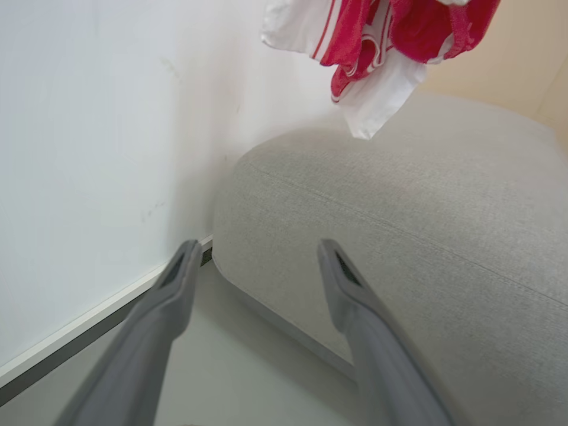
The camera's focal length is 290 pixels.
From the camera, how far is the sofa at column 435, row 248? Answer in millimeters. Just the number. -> 349
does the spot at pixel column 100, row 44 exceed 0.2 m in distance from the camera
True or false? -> True.
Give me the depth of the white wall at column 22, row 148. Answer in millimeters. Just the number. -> 293
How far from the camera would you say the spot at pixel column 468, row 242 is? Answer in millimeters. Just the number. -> 343
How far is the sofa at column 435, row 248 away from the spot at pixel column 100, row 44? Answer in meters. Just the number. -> 0.467
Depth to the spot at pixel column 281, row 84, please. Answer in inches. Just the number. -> 27.0
